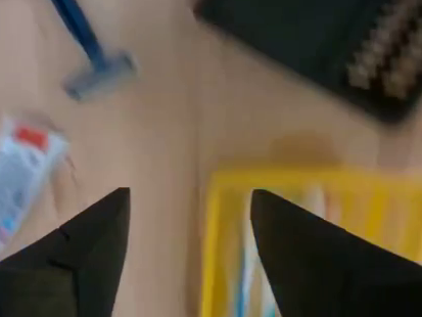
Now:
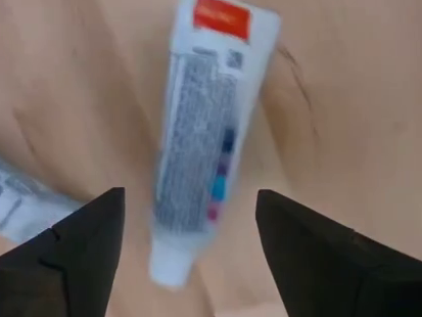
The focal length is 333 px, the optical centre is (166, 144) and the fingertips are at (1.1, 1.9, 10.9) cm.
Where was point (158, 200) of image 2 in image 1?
out of view
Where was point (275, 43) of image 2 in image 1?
[64, 154]
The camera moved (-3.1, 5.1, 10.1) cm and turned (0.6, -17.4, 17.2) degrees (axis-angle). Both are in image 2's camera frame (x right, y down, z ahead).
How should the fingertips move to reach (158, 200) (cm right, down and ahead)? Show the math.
In image 1: out of view, so can't triangulate
Estimated depth ≈ 11.1 cm
Right of the camera = (x − centre x) × depth ÷ focal length = (158 − 166) × 11.1 ÷ 333 = -0.3 cm
Down from the camera = (y − centre y) × depth ÷ focal length = (200 − 144) × 11.1 ÷ 333 = 1.9 cm
Offset = (right, down, depth) − fingertips = (-0.3, 1.9, 11.1) − (1.1, 1.9, 10.9) = (-1.4, 0.0, 0.2) cm
Between the fingers? yes
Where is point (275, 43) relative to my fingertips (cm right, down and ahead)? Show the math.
In image 1: (64, 154)
Lens distortion: small
With the camera's turn undone = (64, 154) rotated by (-0.6, 17.4, -17.2) degrees = (174, 171)
Parallax in y = 171 − 43 = 128 px
Pixels from centre = 171 − 144 = 27 px
Depth = (focal length × move down − pixels from centre × move ahead) ÷ parallax = (333 × 5.1 − 27 × 10.1) ÷ 128 = (1698.3 − 272.7) ÷ 128 = 1425.6 ÷ 128 = 11.1 cm
Right of the camera = (x − centre x) × depth ÷ focal length = (275 − 166) × 11.1 ÷ 333 = 3.6 cm
Down from the camera = (y − centre y) × depth ÷ focal length = (43 − 144) × 11.1 ÷ 333 = -3.4 cm
Offset = (right, down, depth) − fingertips = (3.6, -3.4, 11.1) − (1.1, 1.9, 10.9) = (2.5, -5.3, 0.2) cm
Between the fingers? no
